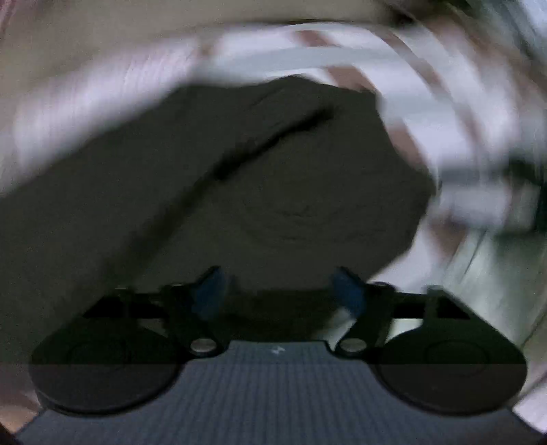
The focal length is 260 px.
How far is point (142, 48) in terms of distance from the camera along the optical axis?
0.377 m

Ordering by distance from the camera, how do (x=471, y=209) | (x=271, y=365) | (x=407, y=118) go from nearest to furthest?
(x=271, y=365) → (x=471, y=209) → (x=407, y=118)

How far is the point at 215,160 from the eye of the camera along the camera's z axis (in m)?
0.278

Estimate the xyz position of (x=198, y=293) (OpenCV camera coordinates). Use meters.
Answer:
(-0.032, 0.032, 0.099)

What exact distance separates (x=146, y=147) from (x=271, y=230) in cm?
18.0

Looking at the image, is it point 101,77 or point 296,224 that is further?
point 101,77

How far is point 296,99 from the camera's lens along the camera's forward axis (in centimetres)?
32.4

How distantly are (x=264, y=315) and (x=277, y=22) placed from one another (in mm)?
544

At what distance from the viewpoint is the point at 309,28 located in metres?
0.437

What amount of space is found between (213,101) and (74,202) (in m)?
0.219

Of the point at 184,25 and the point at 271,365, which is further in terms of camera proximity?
the point at 184,25

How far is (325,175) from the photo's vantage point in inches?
11.39

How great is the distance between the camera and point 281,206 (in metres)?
0.263

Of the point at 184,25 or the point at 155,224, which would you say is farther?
the point at 184,25

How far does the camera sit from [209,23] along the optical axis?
0.391 meters

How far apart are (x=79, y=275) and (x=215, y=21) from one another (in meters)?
0.489

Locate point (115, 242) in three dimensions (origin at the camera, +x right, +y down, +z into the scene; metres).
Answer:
(-0.166, 0.028, 0.227)

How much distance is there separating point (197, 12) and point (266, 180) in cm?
38.0

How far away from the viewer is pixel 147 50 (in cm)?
37.6

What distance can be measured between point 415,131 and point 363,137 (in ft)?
0.350

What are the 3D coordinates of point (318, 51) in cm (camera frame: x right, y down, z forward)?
(7.6, -29.9, 40.0)

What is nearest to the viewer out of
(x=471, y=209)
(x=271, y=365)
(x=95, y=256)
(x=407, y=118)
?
(x=271, y=365)

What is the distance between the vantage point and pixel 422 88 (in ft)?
1.299
